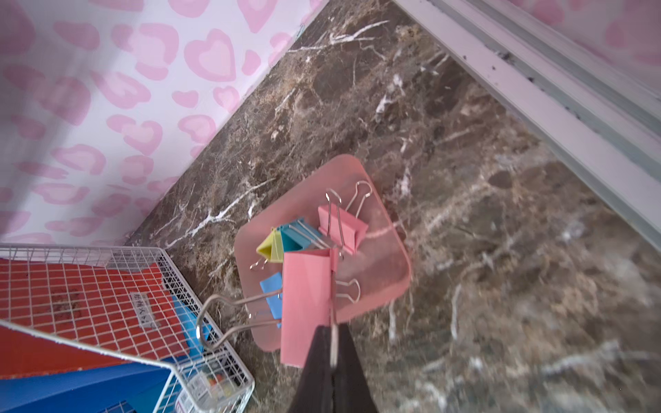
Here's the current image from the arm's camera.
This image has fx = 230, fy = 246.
In this photo, of point (360,206) and point (114,174), the one closer to the camera is point (360,206).
Seen from the camera, point (302,24) lies at a depth of 34.8 centimeters.
The photo places point (383,358) at a depth of 21.9 centimeters.
Out of point (535,325) and point (395,361), the one further from the camera is point (395,361).
